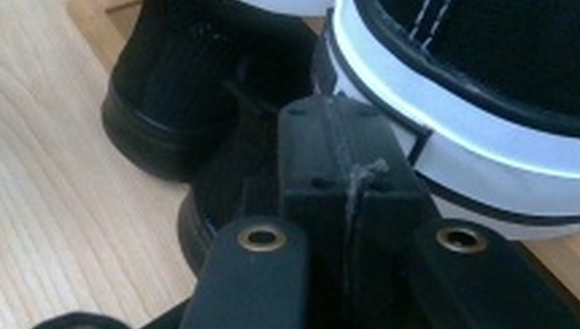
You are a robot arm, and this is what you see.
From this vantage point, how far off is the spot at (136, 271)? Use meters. ~0.303m
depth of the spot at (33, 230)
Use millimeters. ~307mm
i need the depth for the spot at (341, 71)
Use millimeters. ~144mm
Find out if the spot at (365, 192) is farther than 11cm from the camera nope
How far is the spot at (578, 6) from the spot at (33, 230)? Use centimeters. ~28.1cm
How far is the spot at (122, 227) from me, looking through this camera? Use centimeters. ~31.5cm
